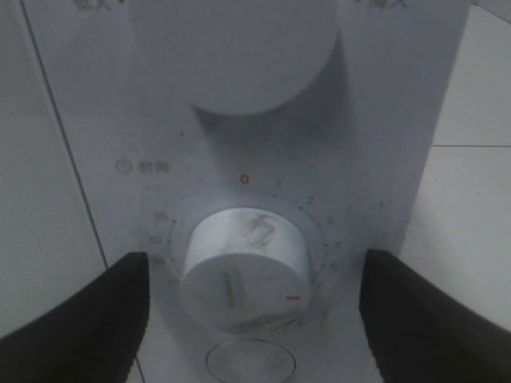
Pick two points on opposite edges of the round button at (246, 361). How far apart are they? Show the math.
True span ≈ 3.5 cm
Edge pixels: (206, 361), (295, 361)
Apparent span = 295 - 206 = 89 px
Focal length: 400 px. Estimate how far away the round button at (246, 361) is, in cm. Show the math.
Distance from the camera = focal length × true span / apparent span = 400 × 3.5 / 89 = 15.7 cm
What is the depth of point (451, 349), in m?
0.07
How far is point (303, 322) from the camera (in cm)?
14.1
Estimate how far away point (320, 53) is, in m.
0.07
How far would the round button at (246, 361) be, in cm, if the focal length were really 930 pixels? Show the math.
Distance from the camera = focal length × true span / apparent span = 930 × 3.5 / 89 = 36.6 cm
